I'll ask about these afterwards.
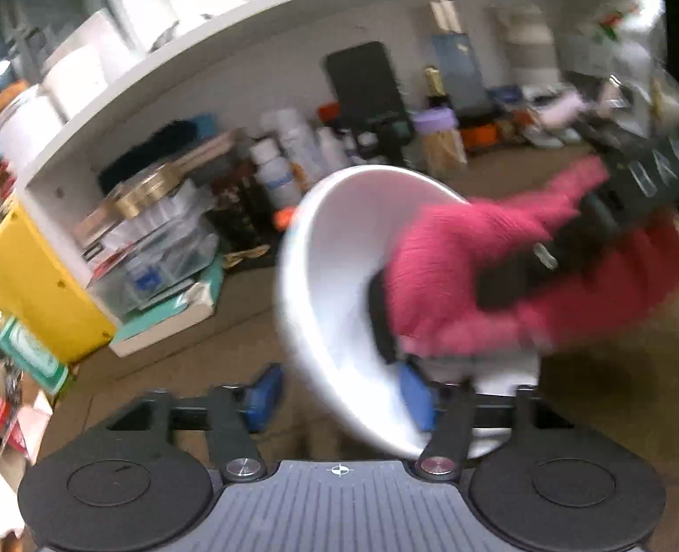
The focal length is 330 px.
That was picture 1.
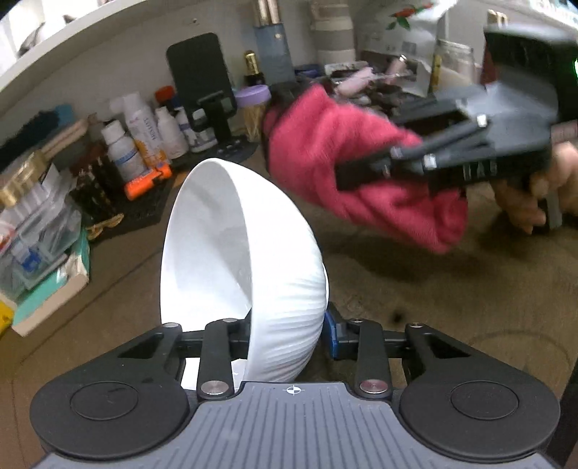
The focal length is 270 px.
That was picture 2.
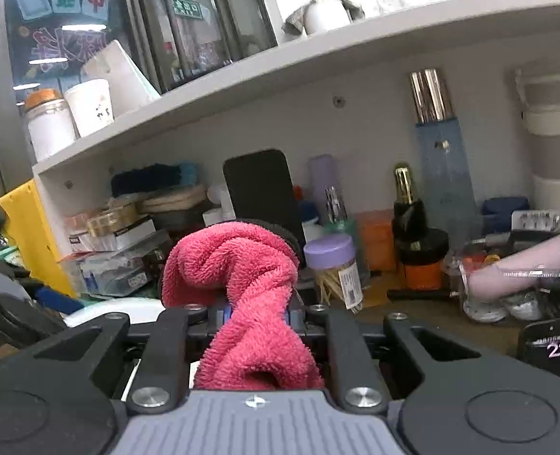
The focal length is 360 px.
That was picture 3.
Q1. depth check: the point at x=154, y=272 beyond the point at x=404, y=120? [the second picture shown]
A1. yes

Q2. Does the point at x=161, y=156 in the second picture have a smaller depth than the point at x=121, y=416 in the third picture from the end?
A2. no

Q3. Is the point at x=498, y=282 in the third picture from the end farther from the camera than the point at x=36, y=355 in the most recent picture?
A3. yes

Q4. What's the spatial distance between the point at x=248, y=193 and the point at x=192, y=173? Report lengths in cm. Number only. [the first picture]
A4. 7.9

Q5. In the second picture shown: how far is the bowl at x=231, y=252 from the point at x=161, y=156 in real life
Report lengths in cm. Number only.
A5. 27.0

